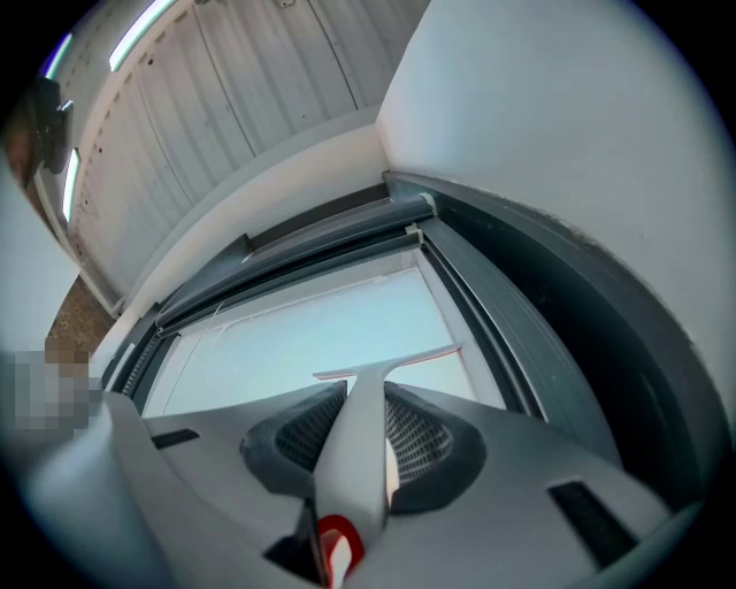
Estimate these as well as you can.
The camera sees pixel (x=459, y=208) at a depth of 169 millimetres.
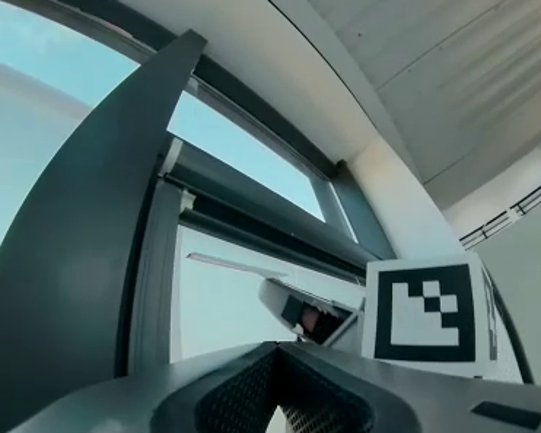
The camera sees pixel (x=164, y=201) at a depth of 214 millimetres.
